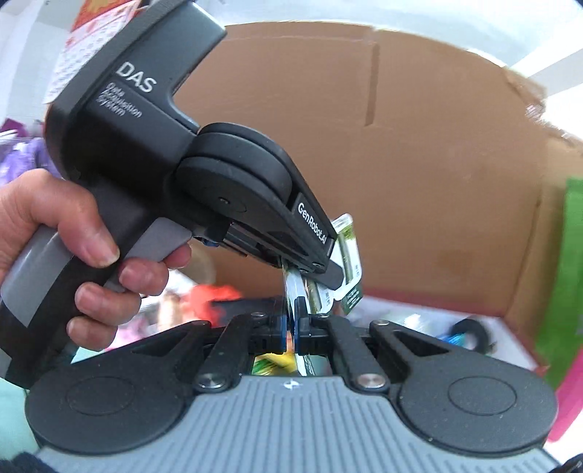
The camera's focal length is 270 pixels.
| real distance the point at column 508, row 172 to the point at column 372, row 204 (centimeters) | 24.5 |
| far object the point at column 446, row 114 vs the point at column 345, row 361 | point at column 446, row 114 |
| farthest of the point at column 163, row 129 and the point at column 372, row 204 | point at column 372, row 204 |
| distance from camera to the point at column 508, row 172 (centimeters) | 32.5 |
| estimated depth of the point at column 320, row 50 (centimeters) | 33.5 |
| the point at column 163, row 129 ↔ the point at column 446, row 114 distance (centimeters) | 39.6 |
